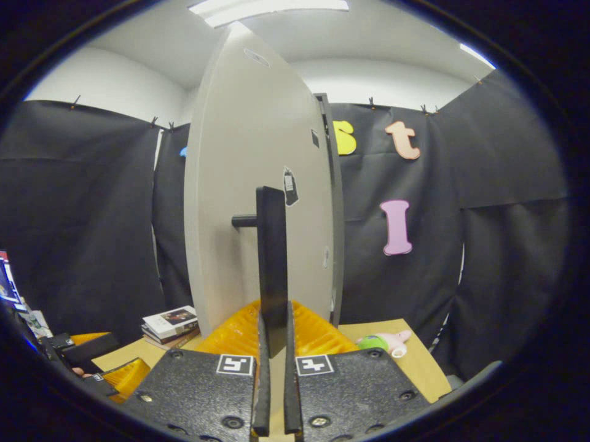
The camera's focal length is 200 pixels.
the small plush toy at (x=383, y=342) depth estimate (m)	0.462
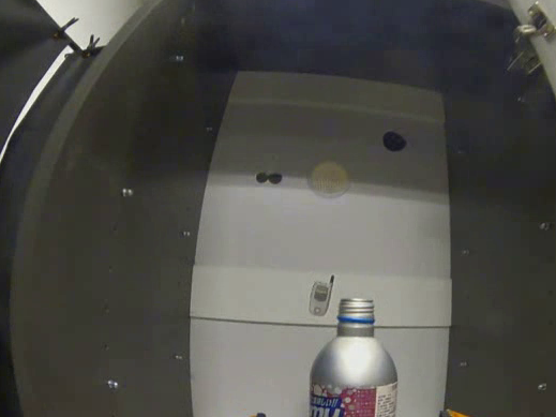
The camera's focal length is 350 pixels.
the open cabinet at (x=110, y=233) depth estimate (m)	0.235
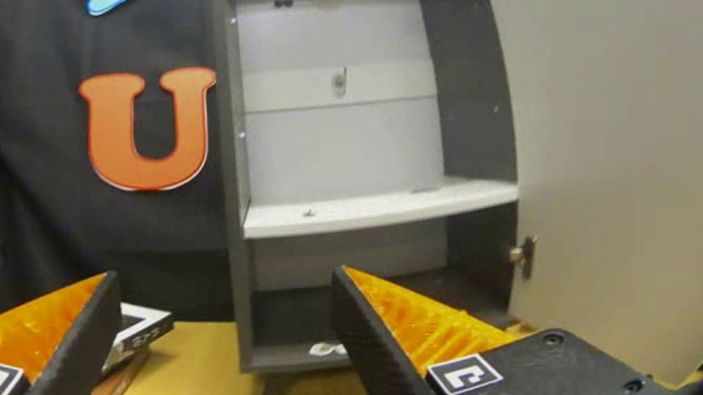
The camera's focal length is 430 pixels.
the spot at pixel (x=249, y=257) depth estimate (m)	0.459
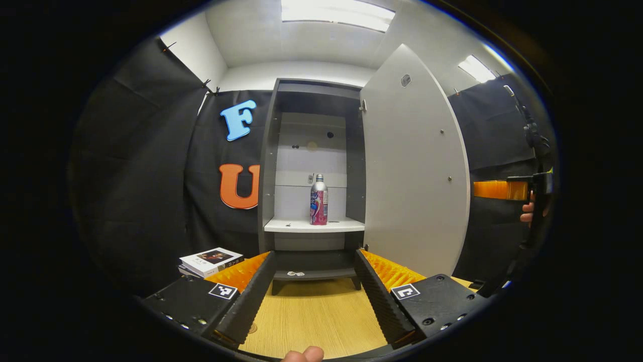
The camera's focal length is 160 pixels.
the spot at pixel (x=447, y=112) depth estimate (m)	0.204
